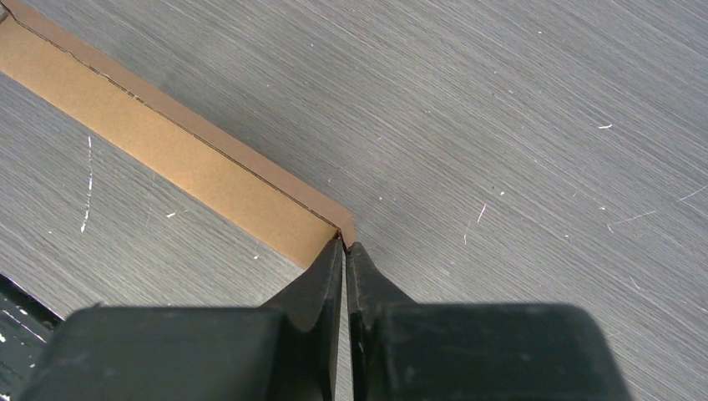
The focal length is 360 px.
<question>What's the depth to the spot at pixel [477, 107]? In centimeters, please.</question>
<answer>About 31.3 centimeters from the camera.</answer>
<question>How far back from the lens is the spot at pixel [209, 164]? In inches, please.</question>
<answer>Roughly 6.4 inches from the viewpoint.</answer>
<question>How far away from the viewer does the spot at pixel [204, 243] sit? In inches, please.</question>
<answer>Close to 11.6 inches.</answer>
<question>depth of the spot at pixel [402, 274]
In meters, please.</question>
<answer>0.294 meters, roughly.</answer>
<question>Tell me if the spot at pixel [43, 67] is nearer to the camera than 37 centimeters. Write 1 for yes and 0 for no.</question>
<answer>1</answer>
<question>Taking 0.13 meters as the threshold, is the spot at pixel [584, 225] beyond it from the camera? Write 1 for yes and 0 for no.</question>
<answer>1</answer>
